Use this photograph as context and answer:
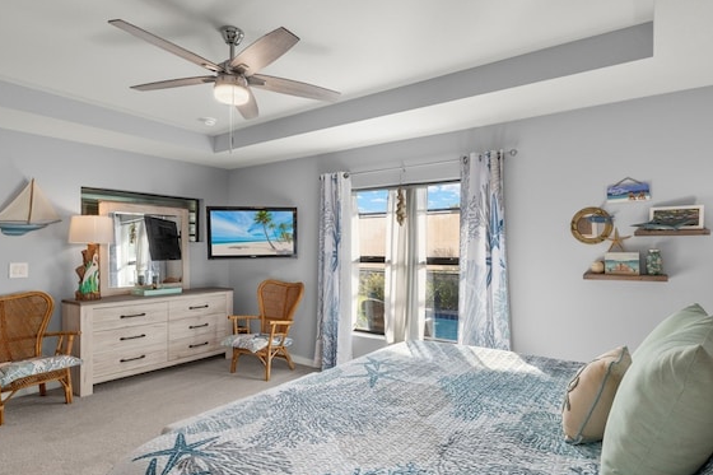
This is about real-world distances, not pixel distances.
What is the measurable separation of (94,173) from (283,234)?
208cm

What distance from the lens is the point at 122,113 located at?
4.12 m

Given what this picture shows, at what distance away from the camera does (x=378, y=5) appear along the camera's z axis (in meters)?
2.31

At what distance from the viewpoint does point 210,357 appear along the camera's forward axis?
5.25 meters

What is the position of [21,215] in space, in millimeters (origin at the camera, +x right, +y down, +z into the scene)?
(-3088, -197, 3960)

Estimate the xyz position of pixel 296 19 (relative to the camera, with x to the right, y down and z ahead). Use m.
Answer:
(-0.35, -1.26, 2.47)

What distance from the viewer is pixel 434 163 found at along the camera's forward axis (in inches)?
161

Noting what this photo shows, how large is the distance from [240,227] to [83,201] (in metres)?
1.61

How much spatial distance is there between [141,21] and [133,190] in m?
2.79

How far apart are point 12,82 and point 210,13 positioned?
210cm

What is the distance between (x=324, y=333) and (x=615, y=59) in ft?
11.9

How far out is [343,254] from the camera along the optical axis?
15.3ft

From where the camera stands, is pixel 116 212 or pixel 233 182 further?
pixel 233 182

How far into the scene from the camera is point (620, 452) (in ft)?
3.22

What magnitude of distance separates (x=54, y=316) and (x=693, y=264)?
553 centimetres

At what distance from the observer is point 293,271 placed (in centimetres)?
521

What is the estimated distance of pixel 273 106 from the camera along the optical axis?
155 inches

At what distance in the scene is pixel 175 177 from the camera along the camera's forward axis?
5.30 metres

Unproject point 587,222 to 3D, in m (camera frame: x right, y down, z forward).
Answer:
(1.80, -0.12, 3.23)

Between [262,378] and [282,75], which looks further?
[262,378]

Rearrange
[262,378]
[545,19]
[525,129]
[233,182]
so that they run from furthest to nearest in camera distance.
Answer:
1. [233,182]
2. [262,378]
3. [525,129]
4. [545,19]

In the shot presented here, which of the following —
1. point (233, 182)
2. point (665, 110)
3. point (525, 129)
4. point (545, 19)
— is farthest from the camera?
point (233, 182)
